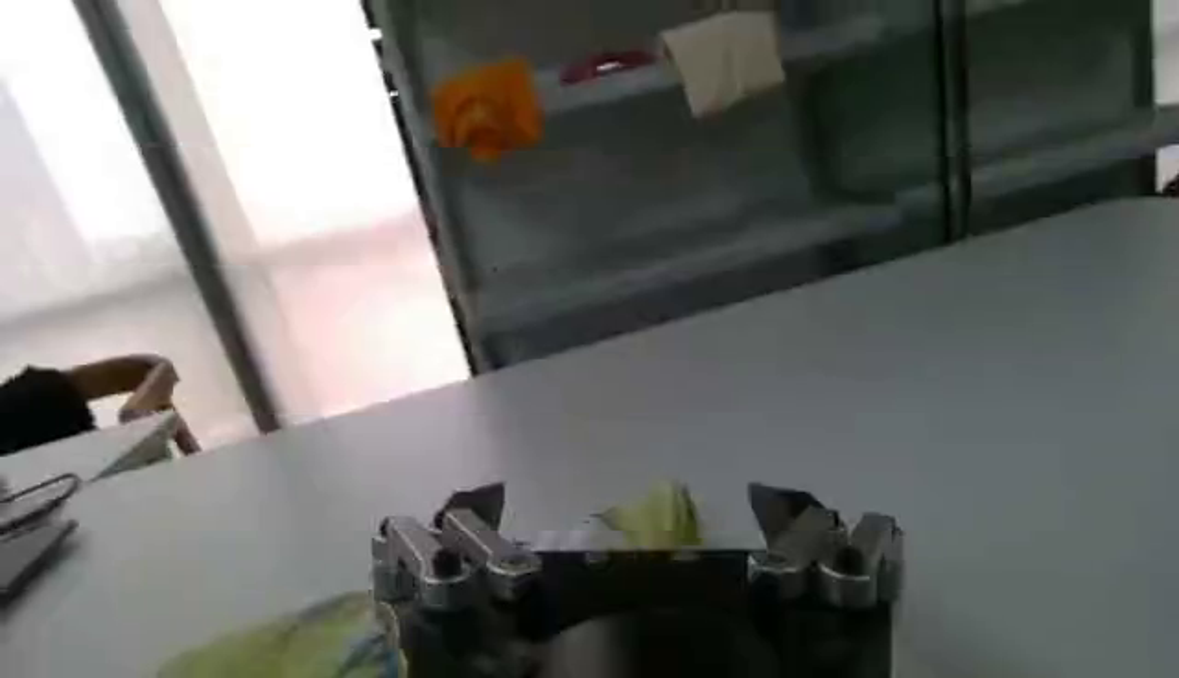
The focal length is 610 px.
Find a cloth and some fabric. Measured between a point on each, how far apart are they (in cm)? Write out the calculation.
Cloth: at (723, 48), depth ~ 109.3 cm
Fabric: at (46, 415), depth ~ 140.6 cm
Gap in the image plane ~ 166.1 cm
Depth gap = 140.6 - 109.3 = 31.3 cm
Straight-line distance = sqrt(gap in the image plane**2 + depth gap**2) = sqrt(166.1**2 + 31.3**2) = 169.0 cm
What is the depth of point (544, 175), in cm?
144.3
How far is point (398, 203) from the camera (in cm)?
159.8
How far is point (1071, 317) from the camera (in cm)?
44.4
